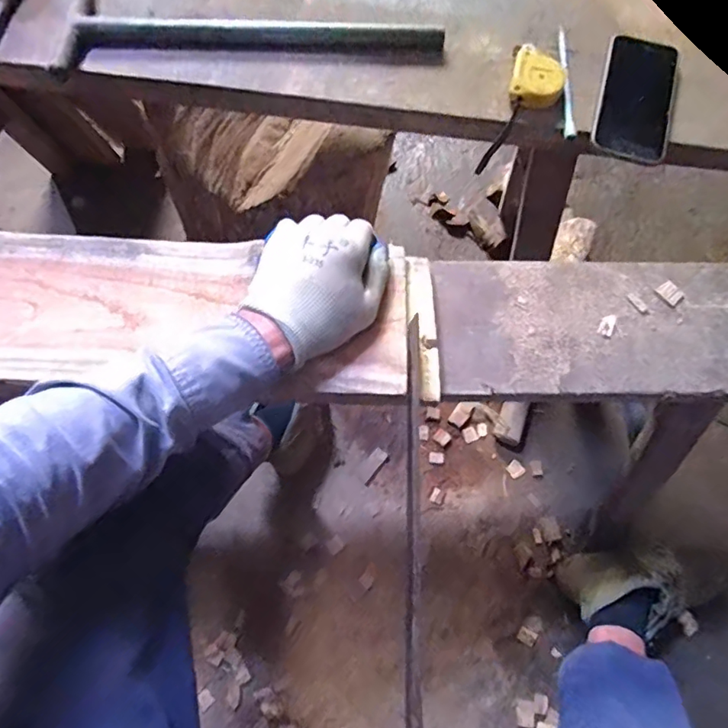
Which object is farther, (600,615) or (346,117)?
(600,615)

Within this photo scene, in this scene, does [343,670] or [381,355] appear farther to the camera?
[343,670]

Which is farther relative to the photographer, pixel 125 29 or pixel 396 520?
pixel 396 520

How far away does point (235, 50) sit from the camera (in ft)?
1.847

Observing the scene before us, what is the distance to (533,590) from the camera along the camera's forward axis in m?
0.803

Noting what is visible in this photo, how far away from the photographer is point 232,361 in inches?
13.33

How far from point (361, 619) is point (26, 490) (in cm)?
62.6

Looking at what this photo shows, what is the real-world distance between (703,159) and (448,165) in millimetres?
633

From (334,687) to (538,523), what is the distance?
0.404 metres

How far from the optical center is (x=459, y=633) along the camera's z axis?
77.7cm

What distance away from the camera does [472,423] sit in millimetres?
906

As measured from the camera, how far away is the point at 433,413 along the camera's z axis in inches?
35.71

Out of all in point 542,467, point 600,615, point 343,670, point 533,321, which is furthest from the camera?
point 542,467

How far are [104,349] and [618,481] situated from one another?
2.579 feet

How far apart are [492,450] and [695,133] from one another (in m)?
0.542

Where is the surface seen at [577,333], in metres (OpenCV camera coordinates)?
(0.190, -0.027, 0.458)

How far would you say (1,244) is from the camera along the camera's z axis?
0.437 metres

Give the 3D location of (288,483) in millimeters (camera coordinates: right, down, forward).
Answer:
(-125, 199, 857)

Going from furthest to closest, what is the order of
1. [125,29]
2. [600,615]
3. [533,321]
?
1. [600,615]
2. [125,29]
3. [533,321]

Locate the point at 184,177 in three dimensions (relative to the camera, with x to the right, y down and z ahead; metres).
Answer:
(-0.246, -0.255, 0.705)

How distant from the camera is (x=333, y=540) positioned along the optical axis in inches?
32.69

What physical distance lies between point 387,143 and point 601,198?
25.76 inches

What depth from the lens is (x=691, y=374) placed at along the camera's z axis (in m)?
0.443
